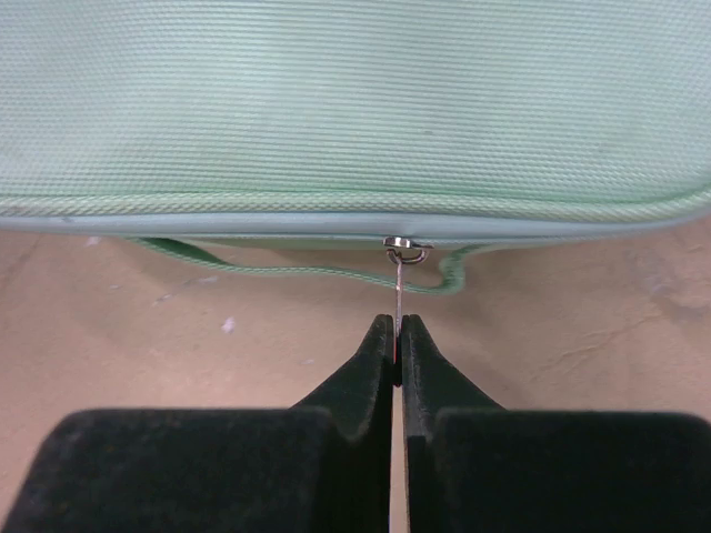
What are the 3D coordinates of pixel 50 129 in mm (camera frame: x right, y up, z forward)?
(-76, 34, 128)

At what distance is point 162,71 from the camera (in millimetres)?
126

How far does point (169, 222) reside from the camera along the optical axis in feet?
0.401

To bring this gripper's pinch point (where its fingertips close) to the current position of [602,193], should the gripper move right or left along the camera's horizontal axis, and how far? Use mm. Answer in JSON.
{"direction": "right", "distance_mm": 46}

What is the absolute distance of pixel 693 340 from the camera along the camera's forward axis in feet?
0.628

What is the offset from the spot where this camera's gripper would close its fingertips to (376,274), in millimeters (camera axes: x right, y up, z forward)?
(-4, 14, 58)

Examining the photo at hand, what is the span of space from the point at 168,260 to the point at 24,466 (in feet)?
0.358

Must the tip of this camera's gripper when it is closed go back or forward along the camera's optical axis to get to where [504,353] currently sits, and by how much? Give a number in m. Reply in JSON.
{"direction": "forward", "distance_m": 0.051}

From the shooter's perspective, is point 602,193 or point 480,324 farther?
point 480,324

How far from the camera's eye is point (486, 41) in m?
0.117

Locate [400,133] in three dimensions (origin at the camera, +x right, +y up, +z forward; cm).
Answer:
(1.1, 3.2, 11.8)

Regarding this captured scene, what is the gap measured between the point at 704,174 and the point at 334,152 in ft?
0.294

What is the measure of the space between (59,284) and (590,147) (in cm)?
22.0

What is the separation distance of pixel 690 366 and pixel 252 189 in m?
0.192

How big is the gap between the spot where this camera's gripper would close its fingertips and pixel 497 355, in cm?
7.3

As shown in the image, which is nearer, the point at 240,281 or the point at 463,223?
the point at 463,223

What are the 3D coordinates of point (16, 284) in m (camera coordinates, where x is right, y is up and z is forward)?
(-0.149, -0.008, 0.226)

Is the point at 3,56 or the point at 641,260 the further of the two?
the point at 641,260

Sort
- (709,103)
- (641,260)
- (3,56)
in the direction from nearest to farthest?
(709,103)
(3,56)
(641,260)

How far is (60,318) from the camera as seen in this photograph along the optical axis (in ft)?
0.731

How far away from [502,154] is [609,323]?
121 mm

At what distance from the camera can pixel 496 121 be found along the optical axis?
0.376 ft

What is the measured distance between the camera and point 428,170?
116 millimetres

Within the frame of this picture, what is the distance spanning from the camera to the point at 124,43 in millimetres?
128

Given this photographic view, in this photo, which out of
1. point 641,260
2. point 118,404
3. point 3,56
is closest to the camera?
point 3,56

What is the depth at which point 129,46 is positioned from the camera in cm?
12.8

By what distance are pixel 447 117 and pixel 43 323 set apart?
20.1 centimetres
